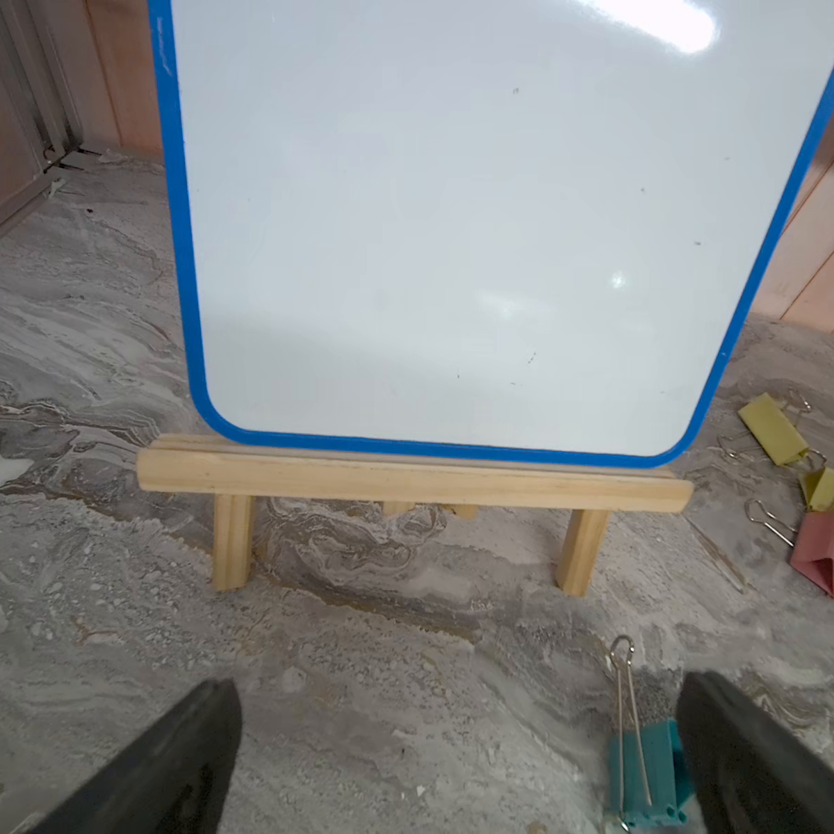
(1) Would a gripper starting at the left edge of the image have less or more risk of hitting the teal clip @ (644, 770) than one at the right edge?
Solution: less
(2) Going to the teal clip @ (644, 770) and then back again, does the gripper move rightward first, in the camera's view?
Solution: yes
